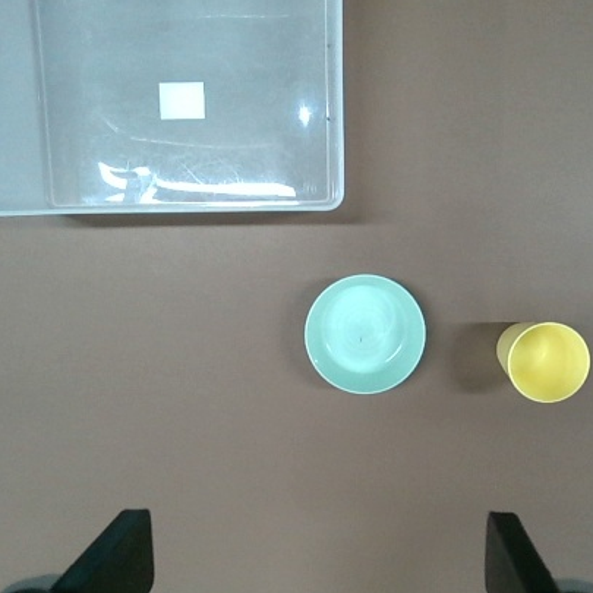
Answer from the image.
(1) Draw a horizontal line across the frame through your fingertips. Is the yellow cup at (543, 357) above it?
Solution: Yep.
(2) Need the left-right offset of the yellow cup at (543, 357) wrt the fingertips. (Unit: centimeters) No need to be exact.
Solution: Just about 20 centimeters to the right.
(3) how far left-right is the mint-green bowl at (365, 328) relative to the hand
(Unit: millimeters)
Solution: For the mint-green bowl at (365, 328): 21 millimeters to the right.
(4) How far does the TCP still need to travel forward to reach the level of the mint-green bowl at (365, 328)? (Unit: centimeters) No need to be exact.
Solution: Estimated 44 centimeters.
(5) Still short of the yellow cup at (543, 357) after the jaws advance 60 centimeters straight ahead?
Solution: nope
